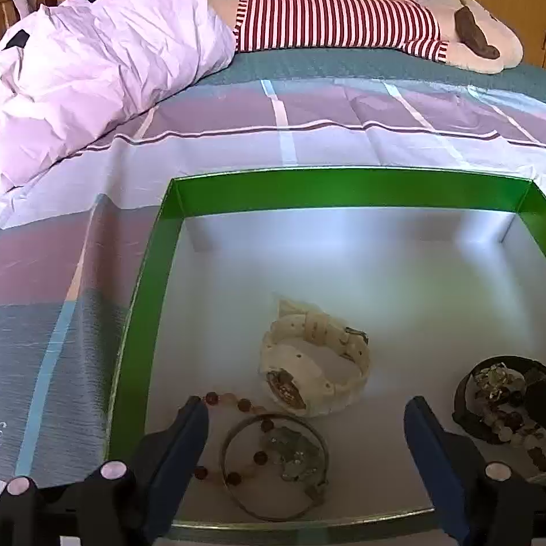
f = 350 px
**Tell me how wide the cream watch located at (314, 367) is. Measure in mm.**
Approximately 60mm.

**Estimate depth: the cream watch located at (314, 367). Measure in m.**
0.175m.

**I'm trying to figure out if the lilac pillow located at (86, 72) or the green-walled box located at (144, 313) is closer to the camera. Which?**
Closer: the green-walled box

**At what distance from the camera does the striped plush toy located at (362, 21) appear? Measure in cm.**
It's about 64.9cm away.

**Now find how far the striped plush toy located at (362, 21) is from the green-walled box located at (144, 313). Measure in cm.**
Straight line: 89.4cm.

